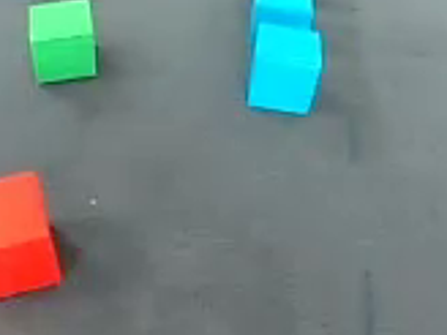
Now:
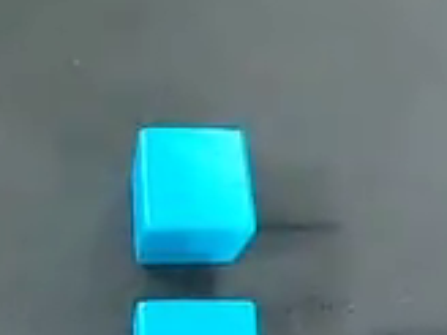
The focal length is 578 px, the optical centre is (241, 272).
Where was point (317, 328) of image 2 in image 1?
[347, 35]
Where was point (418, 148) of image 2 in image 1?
out of view
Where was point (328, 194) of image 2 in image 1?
[356, 0]
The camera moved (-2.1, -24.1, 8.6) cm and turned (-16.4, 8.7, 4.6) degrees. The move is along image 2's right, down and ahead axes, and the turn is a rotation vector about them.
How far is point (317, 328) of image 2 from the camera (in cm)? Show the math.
Same point in image 1: (347, 35)
Lens distortion: too large to triangulate
Depth: about 17.8 cm
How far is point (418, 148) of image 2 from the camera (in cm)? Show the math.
Same point in image 1: out of view, so can't triangulate
Depth: about 20.8 cm
